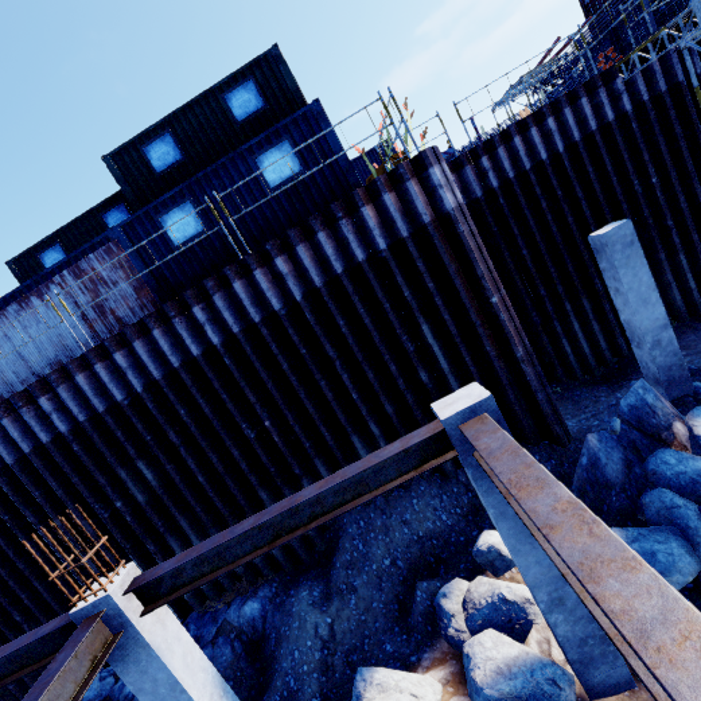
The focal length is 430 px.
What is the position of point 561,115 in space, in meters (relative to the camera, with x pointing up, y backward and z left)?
(6.43, -12.42, -5.80)

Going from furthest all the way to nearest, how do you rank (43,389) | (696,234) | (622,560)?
(696,234) → (43,389) → (622,560)

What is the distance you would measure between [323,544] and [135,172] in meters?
12.0

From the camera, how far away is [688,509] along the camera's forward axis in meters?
6.13

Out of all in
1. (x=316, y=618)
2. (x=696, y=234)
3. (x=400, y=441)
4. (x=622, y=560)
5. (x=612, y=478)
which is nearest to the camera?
(x=622, y=560)

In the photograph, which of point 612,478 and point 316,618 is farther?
point 316,618

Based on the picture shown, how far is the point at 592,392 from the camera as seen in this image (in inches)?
499

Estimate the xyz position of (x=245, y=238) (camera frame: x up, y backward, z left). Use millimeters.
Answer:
(2821, -11240, 2693)

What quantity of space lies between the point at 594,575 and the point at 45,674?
5286 mm

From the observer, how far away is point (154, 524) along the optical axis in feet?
32.4

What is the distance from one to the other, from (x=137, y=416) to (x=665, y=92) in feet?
52.3

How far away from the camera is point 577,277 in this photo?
42.9ft

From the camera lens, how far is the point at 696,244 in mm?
12941

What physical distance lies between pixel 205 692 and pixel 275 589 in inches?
172

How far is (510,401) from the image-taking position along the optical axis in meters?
9.46

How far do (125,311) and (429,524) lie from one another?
367 inches

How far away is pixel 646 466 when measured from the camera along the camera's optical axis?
7.03 metres

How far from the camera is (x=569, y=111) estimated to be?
1237cm

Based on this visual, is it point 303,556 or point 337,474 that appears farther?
point 303,556

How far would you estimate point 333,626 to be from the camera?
8130 millimetres

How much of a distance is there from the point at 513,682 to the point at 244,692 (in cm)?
595

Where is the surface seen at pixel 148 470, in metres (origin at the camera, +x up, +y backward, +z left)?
(-2.73, -9.56, 4.59)

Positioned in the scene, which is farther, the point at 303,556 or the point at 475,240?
the point at 303,556
